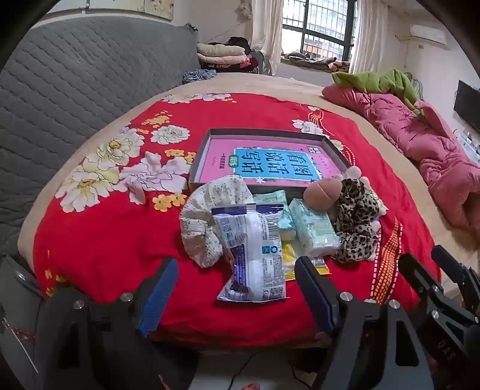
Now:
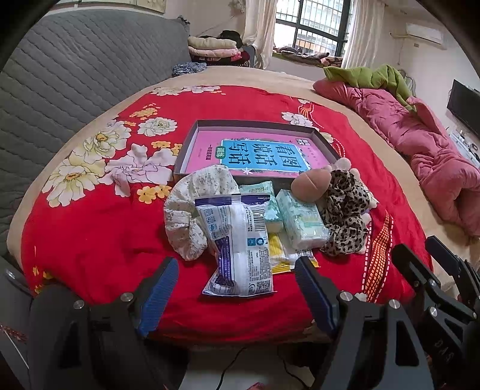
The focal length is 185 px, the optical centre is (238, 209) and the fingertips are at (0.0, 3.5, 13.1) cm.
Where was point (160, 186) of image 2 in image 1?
[175, 194]
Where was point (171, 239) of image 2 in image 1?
[187, 246]
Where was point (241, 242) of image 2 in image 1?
[256, 250]
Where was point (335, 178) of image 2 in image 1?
[346, 187]
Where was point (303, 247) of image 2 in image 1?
[315, 255]
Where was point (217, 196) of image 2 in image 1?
[232, 205]
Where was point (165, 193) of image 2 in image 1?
[180, 202]
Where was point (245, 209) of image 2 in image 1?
[260, 218]
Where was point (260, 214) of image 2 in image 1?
[274, 223]
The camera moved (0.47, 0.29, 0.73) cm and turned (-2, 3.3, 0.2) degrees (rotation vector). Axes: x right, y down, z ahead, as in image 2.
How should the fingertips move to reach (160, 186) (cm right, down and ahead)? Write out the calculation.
In image 1: (175, 194)
Lens distortion: small
Corrected for the turn = (175, 194) rotated by (2, -3.3, -0.2) degrees = (163, 187)
Shift in x = 163 - 160 = 3 px, too small to triangulate
Depth ≈ 24.6 cm
Right of the camera ≈ -11.1 cm
Down from the camera ≈ -3.4 cm
From the fingertips = (right, down, depth) - fingertips = (-11.1, -3.4, 24.6) - (0.0, 3.5, 13.1) = (-11.1, -6.9, 11.5) cm
If I closed now, would that point be between the fingertips? no
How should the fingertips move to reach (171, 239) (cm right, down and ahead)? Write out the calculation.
In image 1: (187, 246)
Lens distortion: small
Corrected for the turn = (187, 246) rotated by (2, -3.3, -0.2) degrees = (176, 240)
Shift in x = 176 - 171 = 5 px, too small to triangulate
Depth ≈ 19.6 cm
Right of the camera ≈ -7.5 cm
Down from the camera ≈ 3.3 cm
From the fingertips = (right, down, depth) - fingertips = (-7.5, 3.3, 19.6) - (0.0, 3.5, 13.1) = (-7.5, -0.2, 6.5) cm
If I closed now, would that point be between the fingertips? no
